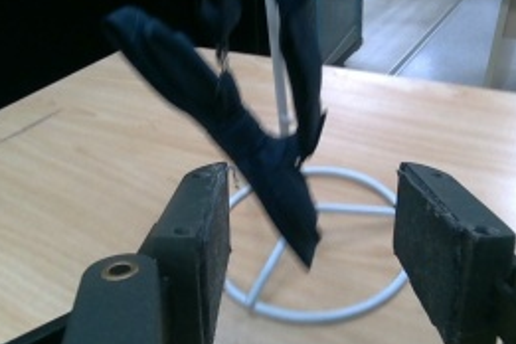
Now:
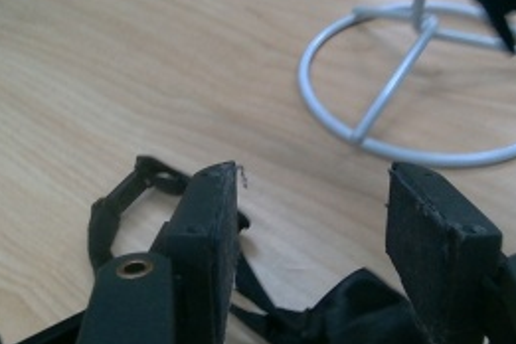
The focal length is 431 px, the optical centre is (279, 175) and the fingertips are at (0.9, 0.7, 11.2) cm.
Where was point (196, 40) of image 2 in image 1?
[124, 213]
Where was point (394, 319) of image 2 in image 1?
out of view
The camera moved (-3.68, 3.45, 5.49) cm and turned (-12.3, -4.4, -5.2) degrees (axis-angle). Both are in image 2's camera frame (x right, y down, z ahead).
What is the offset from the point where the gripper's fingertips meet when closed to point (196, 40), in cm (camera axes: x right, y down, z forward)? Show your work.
In image 1: (124, 213)
Lens distortion: small
Without the rotation = (124, 213) rotated by (12.3, 4.4, 5.2) degrees = (161, 108)
Disparity in y = 108 - 40 = 68 px
Pixels from centre = 108 - 175 = -67 px
Depth = (focal length · move down - pixels from centre · move ahead) / disparity = (431 · 3.45 - (-67) · 5.49) / 68 = (1486.95 - (-367.83)) / 68 = 1854.78 / 68 = 27.3 cm
Right of the camera = (x - centre x) · depth / focal length = (196 - 279) · 27.3 / 431 = -5.3 cm
Down from the camera = (y - centre y) · depth / focal length = (40 - 175) · 27.3 / 431 = -8.6 cm
From the fingertips = (right, down, depth) - fingertips = (-5.3, -8.6, 27.3) - (0.9, 0.7, 11.2) = (-6.2, -9.3, 16.1) cm
Is that point where the fingertips would close? no
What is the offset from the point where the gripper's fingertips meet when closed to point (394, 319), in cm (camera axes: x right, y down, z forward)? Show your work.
In image 1: out of view, so can't triangulate
Depth by eye ≈ 13.1 cm
Right of the camera = (x - centre x) · depth / focal length = (394 - 279) · 13.1 / 431 = 3.5 cm
Down from the camera = (y - centre y) · depth / focal length = (319 - 175) · 13.1 / 431 = 4.4 cm
From the fingertips = (right, down, depth) - fingertips = (3.5, 4.4, 13.1) - (0.9, 0.7, 11.2) = (2.6, 3.7, 1.9) cm
Is that point where the fingertips would close? no
